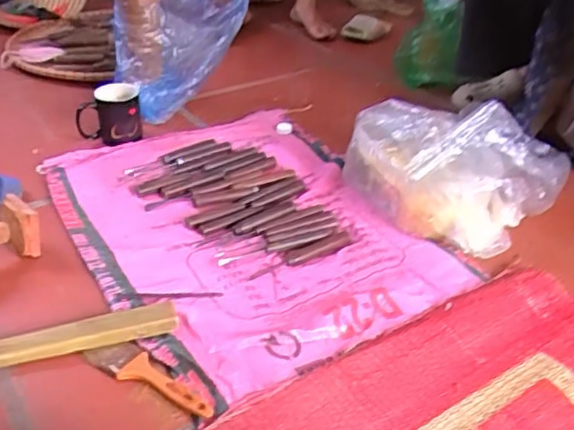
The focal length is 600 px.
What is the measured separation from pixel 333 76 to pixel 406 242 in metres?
0.545

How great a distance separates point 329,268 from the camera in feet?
2.701

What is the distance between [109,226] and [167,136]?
274mm

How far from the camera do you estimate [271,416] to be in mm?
631

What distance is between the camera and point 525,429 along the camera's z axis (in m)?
0.627

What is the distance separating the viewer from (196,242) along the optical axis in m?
0.868

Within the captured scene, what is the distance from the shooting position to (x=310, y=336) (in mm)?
723

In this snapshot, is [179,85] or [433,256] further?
[179,85]

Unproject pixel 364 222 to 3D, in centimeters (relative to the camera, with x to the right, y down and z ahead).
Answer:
(11.9, 1.1, 92.1)

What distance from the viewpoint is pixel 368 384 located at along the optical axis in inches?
26.30

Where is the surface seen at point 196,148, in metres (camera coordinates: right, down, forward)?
(-0.163, -0.120, 1.067)

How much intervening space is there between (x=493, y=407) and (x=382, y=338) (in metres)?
0.143

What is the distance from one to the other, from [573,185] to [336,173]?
398mm

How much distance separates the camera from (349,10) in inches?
67.00

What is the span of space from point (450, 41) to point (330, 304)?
0.724m

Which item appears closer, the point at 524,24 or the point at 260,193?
the point at 260,193

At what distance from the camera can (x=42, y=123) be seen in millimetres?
1084

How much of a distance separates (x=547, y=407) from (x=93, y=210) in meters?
0.679

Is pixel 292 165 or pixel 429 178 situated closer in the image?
pixel 429 178

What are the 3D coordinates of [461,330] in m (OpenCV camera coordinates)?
(0.213, 0.141, 0.731)

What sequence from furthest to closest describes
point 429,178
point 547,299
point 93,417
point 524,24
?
point 524,24 > point 429,178 > point 547,299 > point 93,417

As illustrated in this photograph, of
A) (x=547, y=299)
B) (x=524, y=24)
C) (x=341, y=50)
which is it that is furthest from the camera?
(x=341, y=50)

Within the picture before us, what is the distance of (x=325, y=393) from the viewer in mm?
657
